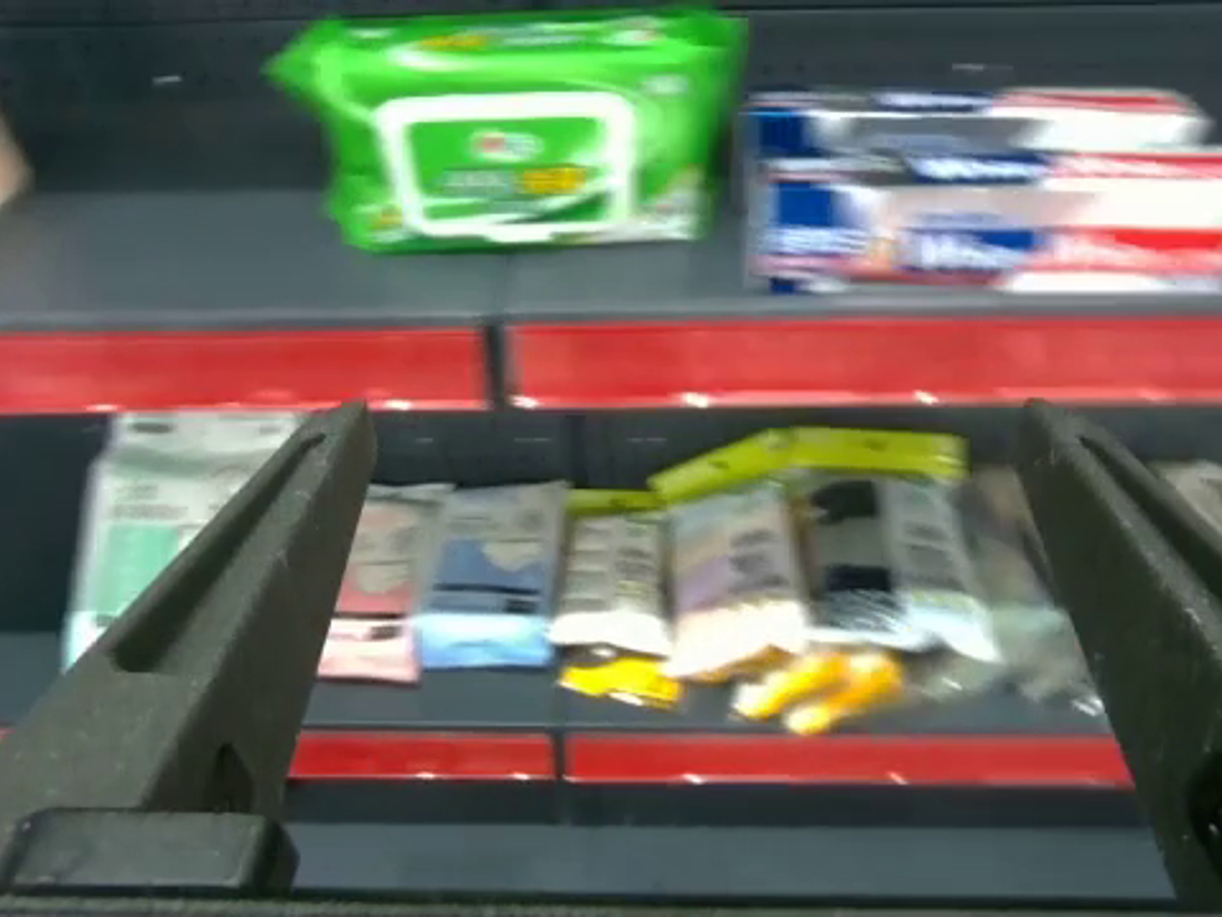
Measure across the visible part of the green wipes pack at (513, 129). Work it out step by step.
Physical span ≈ 18.8 cm
Edge pixels: (332, 137), (724, 120)
Span in the image = √((724 - 332)² + (137 - 120)²) = 392 px
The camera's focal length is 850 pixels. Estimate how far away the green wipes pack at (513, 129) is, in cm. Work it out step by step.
Depth = focal length · physical span / span in the image = 850 · 18.8 / 392 = 40.8 cm
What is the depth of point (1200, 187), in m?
0.366
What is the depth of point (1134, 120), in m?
0.421
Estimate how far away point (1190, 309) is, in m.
0.388
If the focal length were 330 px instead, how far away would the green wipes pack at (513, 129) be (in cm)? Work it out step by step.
Depth = focal length · physical span / span in the image = 330 · 18.8 / 392 = 15.8 cm
